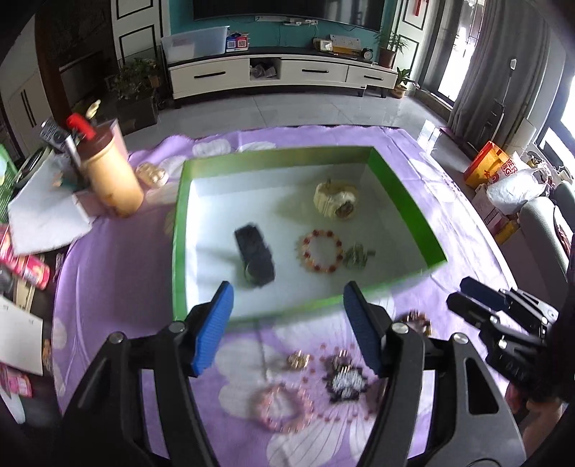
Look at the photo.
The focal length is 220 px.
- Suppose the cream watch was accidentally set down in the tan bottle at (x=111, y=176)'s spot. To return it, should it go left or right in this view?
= right
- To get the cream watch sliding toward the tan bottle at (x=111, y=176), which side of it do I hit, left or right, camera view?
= right
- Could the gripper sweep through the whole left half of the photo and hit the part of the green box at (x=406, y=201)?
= no
